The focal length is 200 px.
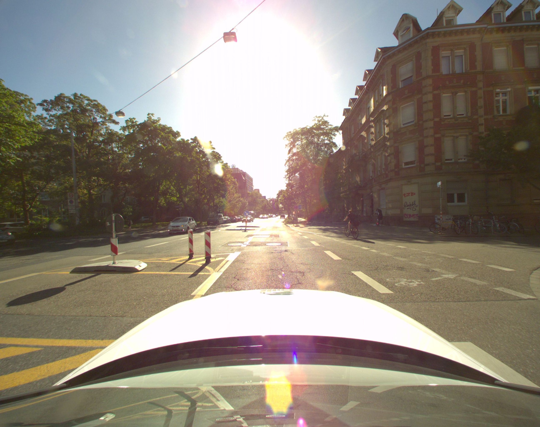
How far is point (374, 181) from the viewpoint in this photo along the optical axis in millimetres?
22512

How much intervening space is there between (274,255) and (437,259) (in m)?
5.19

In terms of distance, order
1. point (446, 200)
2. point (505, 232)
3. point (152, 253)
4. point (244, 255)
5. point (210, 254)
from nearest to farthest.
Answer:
point (210, 254), point (244, 255), point (152, 253), point (505, 232), point (446, 200)

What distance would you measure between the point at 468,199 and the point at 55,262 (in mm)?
25353

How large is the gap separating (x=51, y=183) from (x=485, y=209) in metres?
40.5

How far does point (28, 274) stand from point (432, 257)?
11.9 meters

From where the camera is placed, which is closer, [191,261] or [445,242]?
[191,261]

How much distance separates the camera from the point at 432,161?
16.4 metres

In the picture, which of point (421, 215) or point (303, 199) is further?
point (303, 199)

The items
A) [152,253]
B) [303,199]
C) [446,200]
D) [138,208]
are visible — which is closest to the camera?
[152,253]

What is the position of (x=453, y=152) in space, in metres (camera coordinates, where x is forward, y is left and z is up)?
(16.45, -14.61, 4.77)

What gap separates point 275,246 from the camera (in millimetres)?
9503

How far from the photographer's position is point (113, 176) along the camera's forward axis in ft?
74.7

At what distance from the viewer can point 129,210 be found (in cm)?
5354

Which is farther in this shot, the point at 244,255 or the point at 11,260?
the point at 11,260

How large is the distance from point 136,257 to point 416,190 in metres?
20.3

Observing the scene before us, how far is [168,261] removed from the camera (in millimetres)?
6789

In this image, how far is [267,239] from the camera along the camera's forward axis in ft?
41.5

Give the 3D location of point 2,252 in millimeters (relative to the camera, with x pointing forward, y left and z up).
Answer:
(10653, 14308, -2110)

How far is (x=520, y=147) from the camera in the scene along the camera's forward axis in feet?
37.1

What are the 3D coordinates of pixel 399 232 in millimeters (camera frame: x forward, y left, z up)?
(13829, -8625, -1382)

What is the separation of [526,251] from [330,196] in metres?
22.6

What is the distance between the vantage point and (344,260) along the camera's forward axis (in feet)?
21.5
